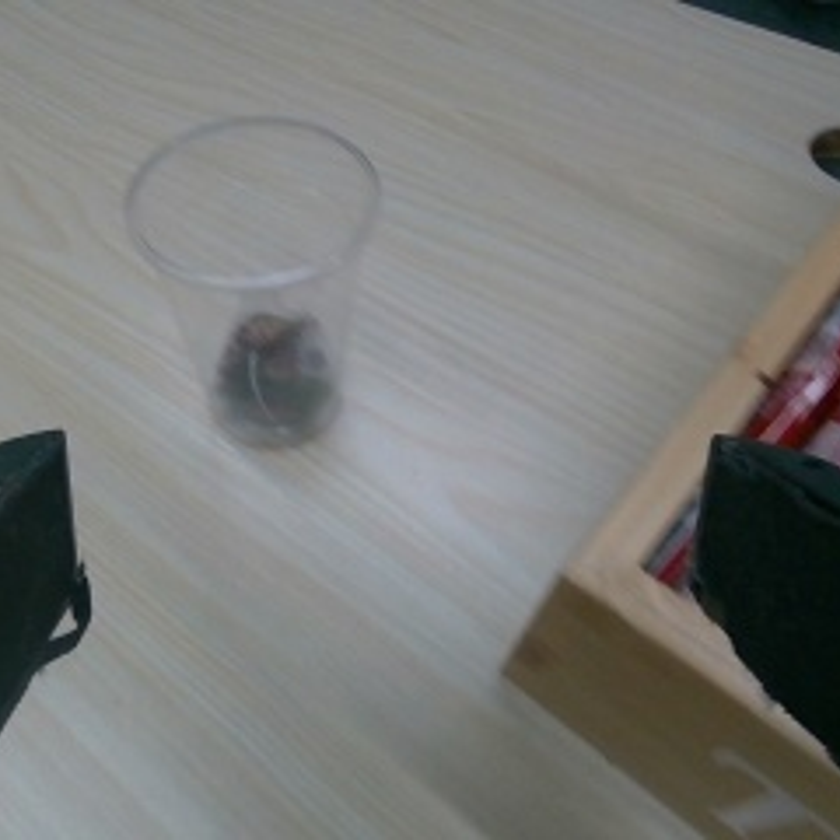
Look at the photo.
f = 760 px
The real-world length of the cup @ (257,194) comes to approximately 96 millimetres.
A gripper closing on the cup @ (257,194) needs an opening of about 57 millimetres.
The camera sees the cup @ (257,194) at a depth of 240 millimetres.
